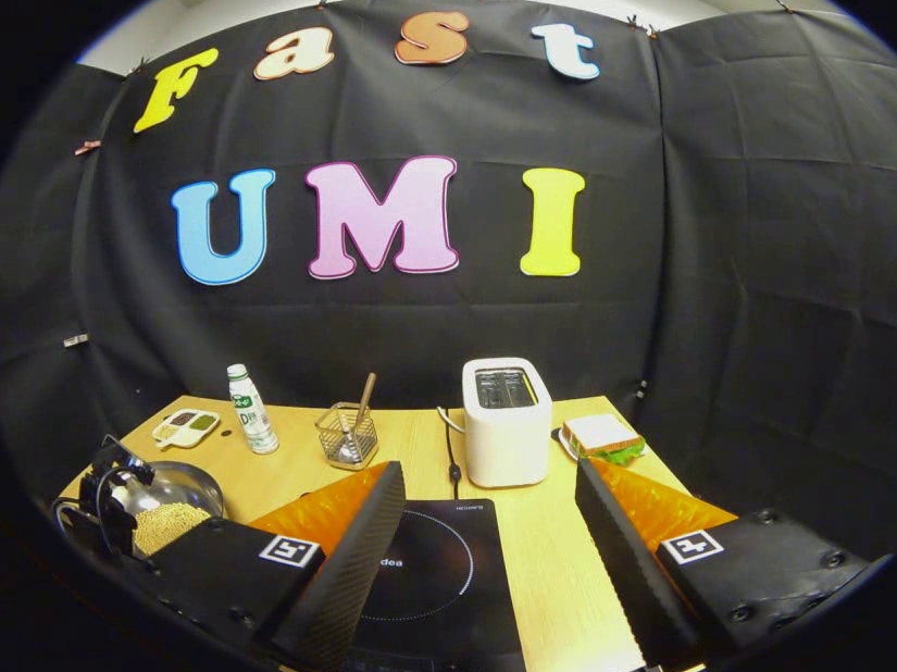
Left/right direction to push the white bottle to the toaster: right.
The side of the image the white bottle must move toward to reach the sandwich is the right.
